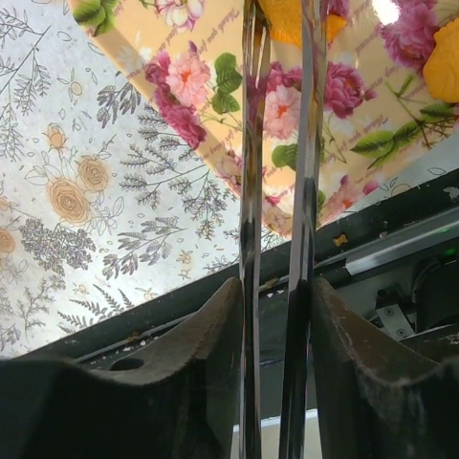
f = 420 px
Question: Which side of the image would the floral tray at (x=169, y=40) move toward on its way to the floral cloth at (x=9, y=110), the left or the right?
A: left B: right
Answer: A: left

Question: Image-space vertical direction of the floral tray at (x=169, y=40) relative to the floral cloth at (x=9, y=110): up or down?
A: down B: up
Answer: B: up

